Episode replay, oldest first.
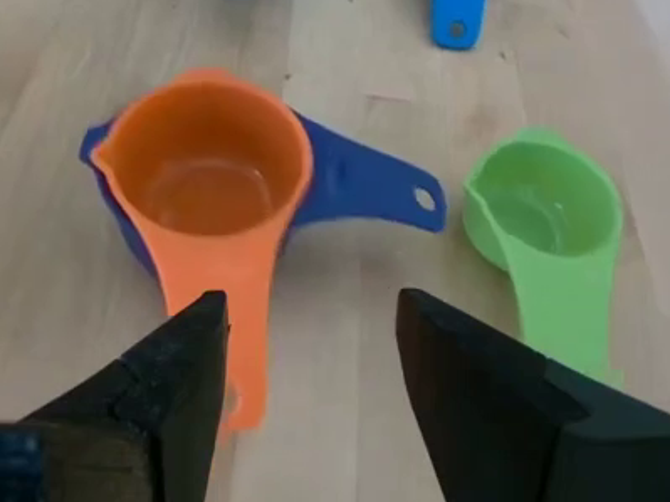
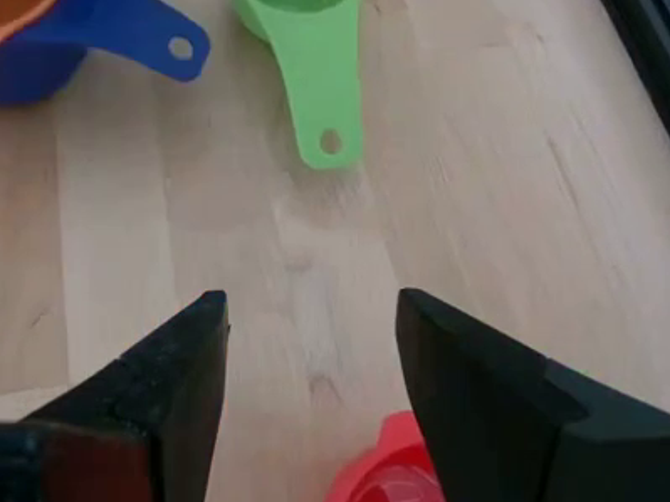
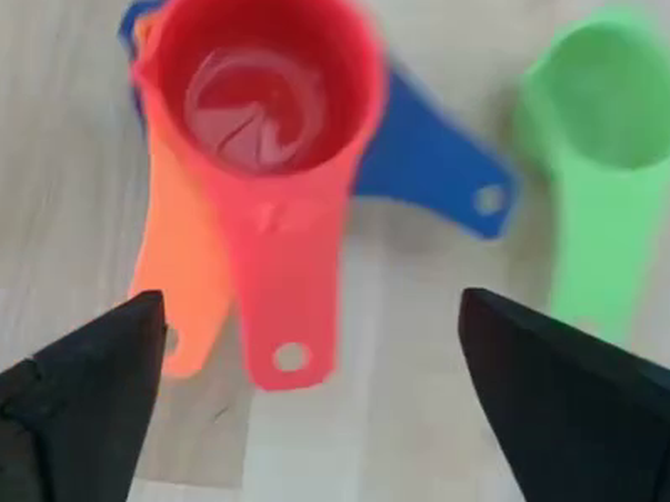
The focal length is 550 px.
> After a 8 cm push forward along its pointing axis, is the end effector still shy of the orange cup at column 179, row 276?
No
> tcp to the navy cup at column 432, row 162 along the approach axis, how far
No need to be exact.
Approx. 9 cm
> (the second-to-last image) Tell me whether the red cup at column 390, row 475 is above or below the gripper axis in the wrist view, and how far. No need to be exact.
Down 9 cm
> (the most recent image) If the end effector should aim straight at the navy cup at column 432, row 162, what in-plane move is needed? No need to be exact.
Right 5 cm; up 1 cm
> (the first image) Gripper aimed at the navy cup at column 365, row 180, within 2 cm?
No
